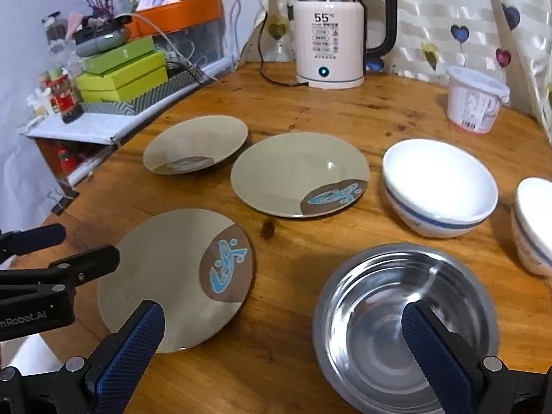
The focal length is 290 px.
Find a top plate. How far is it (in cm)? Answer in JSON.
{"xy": [298, 174], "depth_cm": 31.3}
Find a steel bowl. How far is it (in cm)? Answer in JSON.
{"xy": [365, 358], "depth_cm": 17.8}
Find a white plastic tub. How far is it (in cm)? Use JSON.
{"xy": [478, 97], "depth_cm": 33.1}
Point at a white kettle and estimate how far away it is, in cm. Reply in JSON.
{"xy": [331, 53], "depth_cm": 45.6}
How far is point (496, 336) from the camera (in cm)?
13.7
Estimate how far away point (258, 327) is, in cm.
20.6
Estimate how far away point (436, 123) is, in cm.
40.1
